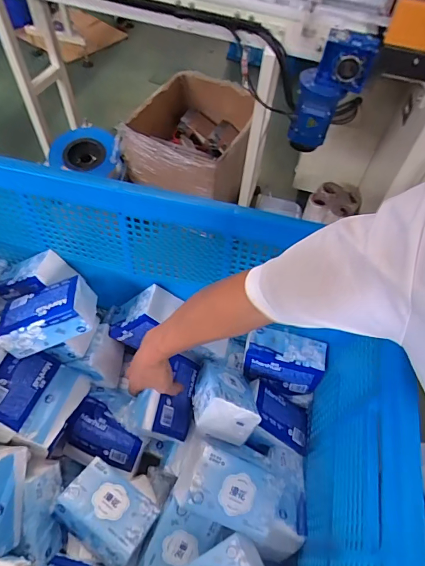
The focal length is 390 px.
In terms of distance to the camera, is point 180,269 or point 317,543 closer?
point 317,543

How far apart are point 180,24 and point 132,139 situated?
0.542 metres

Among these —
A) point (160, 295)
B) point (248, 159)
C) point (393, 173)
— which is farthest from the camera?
point (248, 159)

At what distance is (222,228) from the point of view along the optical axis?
53.5 cm

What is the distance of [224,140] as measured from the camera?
7.389ft

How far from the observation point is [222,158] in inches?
65.39

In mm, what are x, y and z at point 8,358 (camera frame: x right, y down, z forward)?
(-333, 124, 634)

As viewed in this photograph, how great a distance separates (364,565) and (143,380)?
36.6cm

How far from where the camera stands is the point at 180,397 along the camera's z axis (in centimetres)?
67.7

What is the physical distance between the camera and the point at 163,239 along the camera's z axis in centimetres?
58.9

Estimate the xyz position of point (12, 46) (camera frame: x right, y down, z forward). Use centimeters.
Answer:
(-92.9, -109.7, 180.3)

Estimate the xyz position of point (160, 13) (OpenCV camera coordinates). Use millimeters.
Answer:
(-192, -1004, 1447)

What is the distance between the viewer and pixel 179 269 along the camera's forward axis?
64.7cm

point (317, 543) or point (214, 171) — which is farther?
point (214, 171)

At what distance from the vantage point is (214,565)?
21.06 inches

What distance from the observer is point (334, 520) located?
0.477 meters

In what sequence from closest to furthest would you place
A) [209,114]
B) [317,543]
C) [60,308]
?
[317,543] → [60,308] → [209,114]

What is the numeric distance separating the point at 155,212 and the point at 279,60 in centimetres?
110.4

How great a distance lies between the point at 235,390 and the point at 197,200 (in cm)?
32.9

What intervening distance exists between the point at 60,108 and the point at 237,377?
2.207m

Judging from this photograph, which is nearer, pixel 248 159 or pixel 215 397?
pixel 215 397

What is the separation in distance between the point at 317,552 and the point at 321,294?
0.393 metres

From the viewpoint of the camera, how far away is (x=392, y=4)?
4.196ft
